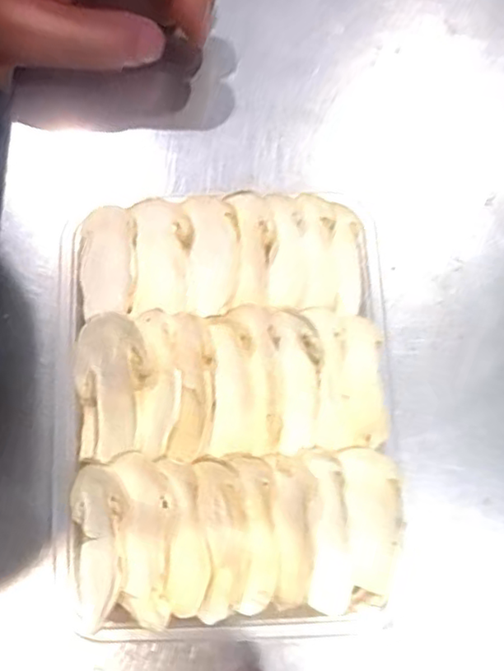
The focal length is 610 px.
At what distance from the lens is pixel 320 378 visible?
24.1cm

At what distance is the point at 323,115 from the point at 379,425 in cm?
49.7

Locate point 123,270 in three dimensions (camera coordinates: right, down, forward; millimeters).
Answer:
(-52, -26, 249)

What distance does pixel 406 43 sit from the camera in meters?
0.531

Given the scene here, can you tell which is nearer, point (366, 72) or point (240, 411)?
point (240, 411)

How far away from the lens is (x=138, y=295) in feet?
0.806

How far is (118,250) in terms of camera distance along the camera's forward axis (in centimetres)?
25.0

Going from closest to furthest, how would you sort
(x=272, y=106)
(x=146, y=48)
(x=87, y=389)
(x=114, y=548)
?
(x=114, y=548)
(x=87, y=389)
(x=146, y=48)
(x=272, y=106)

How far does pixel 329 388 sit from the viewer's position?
241mm

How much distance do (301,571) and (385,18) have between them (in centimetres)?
46.3

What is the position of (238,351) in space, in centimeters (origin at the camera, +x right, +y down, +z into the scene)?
(-0.5, 0.6, 23.8)

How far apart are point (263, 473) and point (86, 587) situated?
82 mm

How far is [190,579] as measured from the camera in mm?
220

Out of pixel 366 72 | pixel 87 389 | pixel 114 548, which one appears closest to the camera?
pixel 114 548

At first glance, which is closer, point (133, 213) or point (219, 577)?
point (219, 577)

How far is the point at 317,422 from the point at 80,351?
0.099 m

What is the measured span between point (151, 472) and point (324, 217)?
4.99 inches

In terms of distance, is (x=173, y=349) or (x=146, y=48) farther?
(x=146, y=48)

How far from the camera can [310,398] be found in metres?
0.239

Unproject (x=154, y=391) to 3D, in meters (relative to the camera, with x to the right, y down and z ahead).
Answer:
(-0.038, 0.022, 0.232)

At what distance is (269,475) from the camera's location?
22.1cm

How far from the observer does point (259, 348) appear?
0.780 ft

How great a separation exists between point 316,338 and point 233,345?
0.107ft
